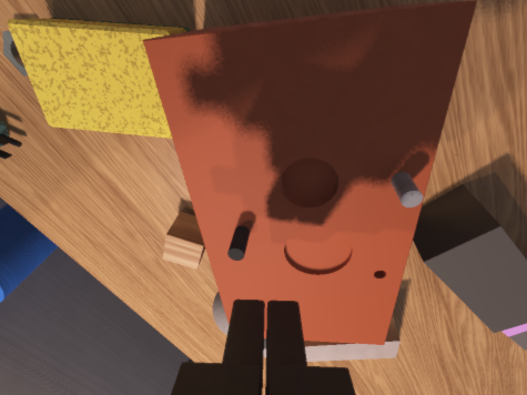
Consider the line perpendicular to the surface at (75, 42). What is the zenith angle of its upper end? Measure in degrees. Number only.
0

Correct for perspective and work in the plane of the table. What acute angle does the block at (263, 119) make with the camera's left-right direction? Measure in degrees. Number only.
84

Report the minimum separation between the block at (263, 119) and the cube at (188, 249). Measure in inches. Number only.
1.0

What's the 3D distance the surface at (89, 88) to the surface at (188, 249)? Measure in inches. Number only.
5.3

